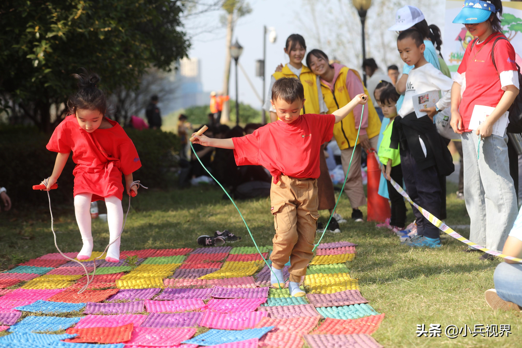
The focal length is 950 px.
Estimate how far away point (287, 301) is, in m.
6.215
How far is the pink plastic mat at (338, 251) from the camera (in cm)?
871.1
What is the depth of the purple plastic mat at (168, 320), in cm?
562.1
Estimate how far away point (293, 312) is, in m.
5.758
